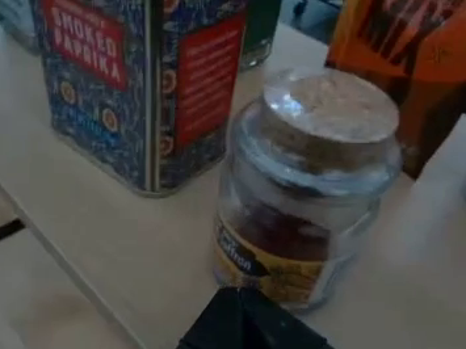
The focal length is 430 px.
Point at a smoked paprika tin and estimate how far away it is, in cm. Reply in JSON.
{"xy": [137, 74], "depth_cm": 12.0}
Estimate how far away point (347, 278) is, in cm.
13.0
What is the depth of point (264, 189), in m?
0.094
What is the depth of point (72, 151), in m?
0.158
